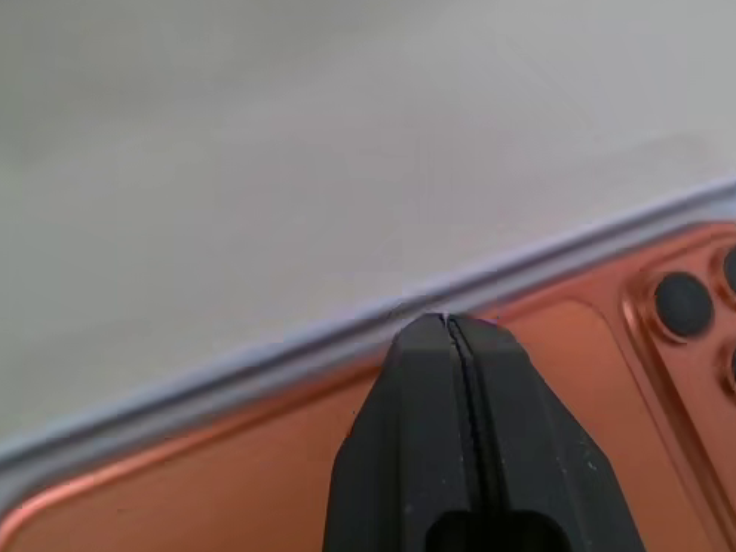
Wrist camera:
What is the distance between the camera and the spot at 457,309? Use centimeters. Looks like 11.9 centimeters.
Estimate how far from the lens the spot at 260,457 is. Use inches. The camera is 3.6 inches from the spot at 260,457.
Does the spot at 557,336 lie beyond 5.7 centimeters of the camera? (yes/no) yes
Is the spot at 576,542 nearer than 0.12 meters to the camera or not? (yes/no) yes
